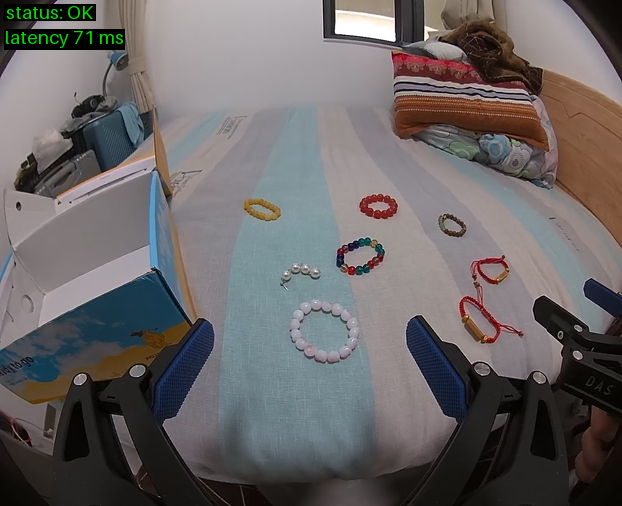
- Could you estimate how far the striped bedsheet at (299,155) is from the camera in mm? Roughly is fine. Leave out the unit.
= 624
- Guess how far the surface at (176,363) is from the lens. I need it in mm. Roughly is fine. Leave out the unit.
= 71
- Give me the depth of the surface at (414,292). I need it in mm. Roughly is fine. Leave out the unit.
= 270
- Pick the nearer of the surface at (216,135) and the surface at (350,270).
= surface at (350,270)
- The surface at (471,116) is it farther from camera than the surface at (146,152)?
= No
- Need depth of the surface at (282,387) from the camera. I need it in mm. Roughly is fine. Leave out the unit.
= 194
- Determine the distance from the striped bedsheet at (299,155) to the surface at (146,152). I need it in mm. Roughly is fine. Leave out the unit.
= 663
